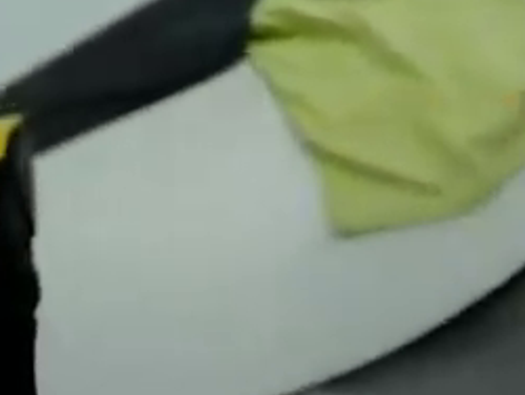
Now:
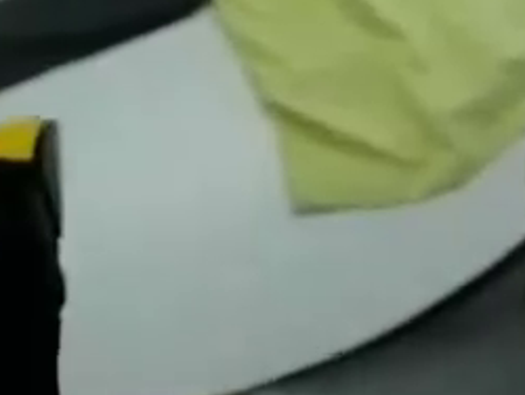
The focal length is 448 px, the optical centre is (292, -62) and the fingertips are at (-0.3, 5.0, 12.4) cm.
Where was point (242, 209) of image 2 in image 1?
[283, 235]
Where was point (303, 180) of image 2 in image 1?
[340, 208]
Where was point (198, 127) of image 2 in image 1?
[242, 167]
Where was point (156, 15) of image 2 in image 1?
[196, 70]
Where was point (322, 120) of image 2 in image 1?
[354, 156]
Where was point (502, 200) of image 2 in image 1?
out of view
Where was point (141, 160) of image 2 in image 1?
[191, 199]
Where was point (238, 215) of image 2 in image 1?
[279, 241]
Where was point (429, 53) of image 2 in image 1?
[449, 88]
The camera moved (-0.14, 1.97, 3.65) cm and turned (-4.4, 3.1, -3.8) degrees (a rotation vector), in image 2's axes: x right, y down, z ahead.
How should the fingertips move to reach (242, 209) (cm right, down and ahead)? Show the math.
Same point in image 1: (283, 235)
Lens distortion: too large to triangulate
Depth ≈ 24.7 cm
Right of the camera ≈ -3.2 cm
Down from the camera ≈ 17.3 cm
Offset = (right, down, depth) − fingertips = (-3.2, 17.3, 24.7) − (-0.3, 5.0, 12.4) = (-2.9, 12.3, 12.3) cm
Between the fingers? no
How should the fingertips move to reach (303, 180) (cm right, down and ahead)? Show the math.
Same point in image 1: (340, 208)
Lens distortion: too large to triangulate
Depth ≈ 26.5 cm
Right of the camera ≈ 0.7 cm
Down from the camera ≈ 16.0 cm
Offset = (right, down, depth) − fingertips = (0.7, 16.0, 26.5) − (-0.3, 5.0, 12.4) = (1.0, 11.0, 14.1) cm
Between the fingers? no
